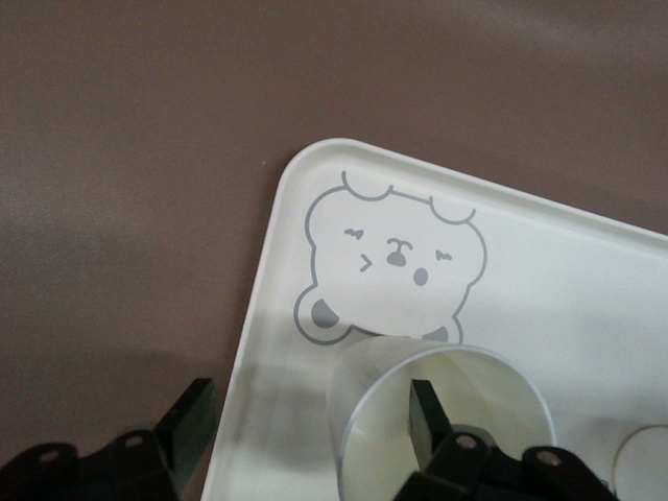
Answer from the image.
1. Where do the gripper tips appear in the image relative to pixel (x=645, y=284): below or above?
Below.
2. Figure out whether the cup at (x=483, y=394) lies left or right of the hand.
Right.
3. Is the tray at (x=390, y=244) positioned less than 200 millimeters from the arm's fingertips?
Yes.
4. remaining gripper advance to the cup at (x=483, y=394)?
Roughly 12 millimeters.
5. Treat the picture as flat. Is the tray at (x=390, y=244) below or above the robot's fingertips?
Above.
